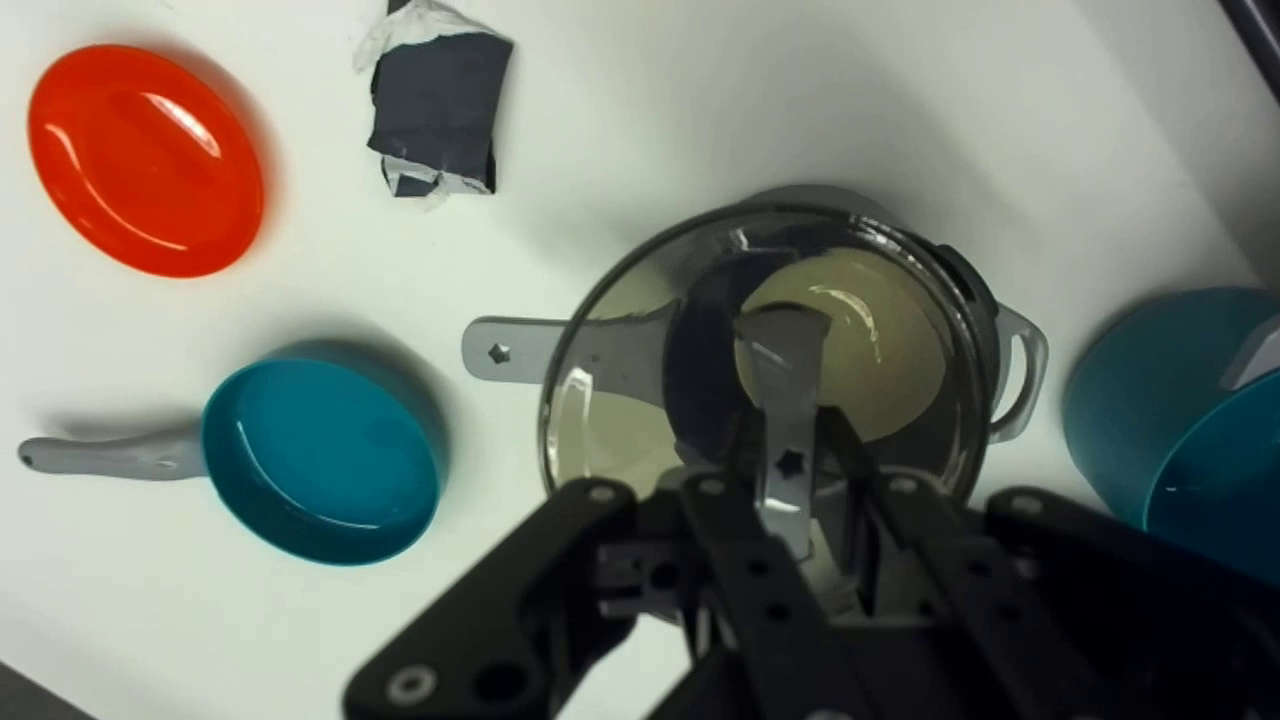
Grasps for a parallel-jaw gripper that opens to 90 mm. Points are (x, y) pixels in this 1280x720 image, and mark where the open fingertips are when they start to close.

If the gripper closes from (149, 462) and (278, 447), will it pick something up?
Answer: No

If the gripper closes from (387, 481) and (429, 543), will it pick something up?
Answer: Yes

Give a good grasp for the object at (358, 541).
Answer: [[216, 360], [325, 435]]

